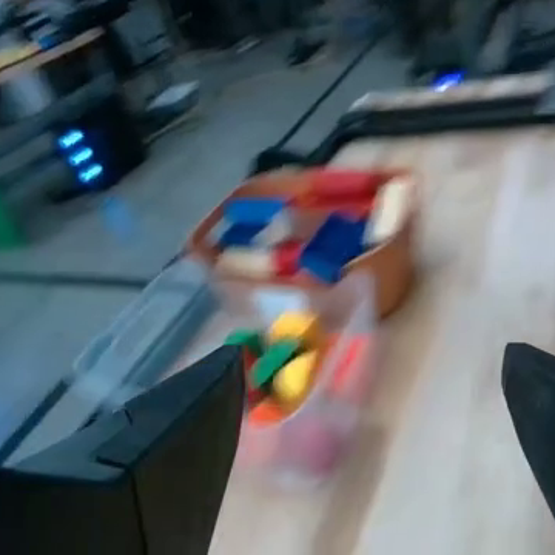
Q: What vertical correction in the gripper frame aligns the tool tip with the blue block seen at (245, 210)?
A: Down: 5.0 cm.
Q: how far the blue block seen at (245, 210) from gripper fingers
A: Approximately 42.1 cm.
